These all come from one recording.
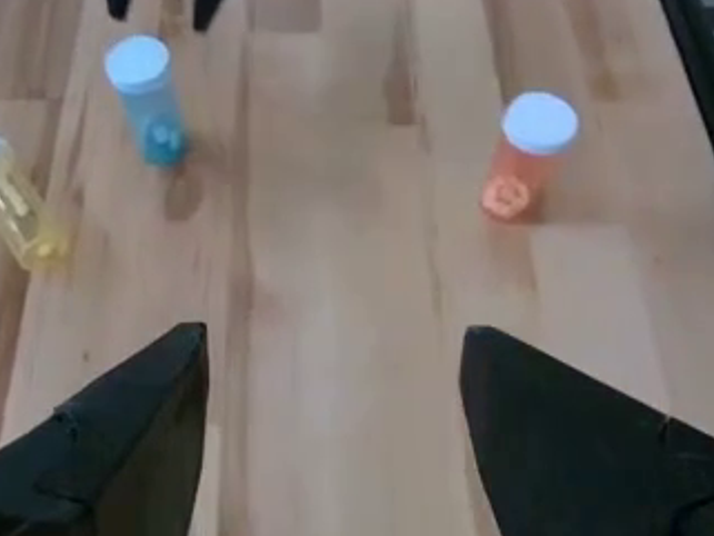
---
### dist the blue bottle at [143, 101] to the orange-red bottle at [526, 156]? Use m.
0.155 meters

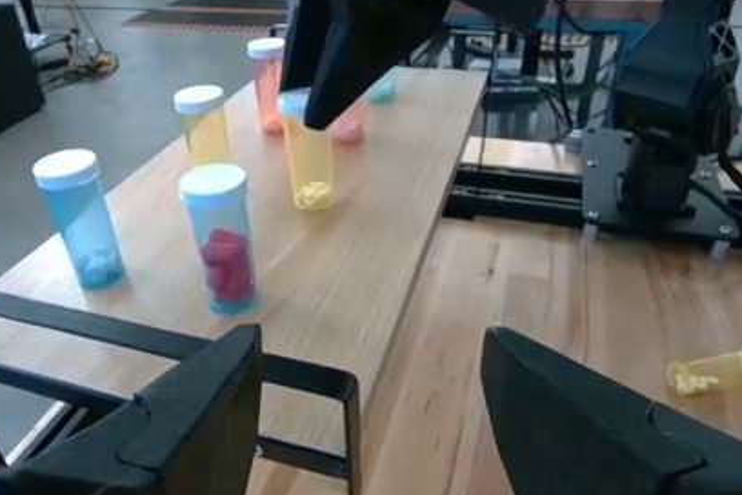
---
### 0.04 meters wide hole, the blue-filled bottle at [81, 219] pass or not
yes

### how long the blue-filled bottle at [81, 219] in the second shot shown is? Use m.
0.064 meters

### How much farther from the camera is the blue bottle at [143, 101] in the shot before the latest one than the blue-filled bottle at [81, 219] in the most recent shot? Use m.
0.044 meters

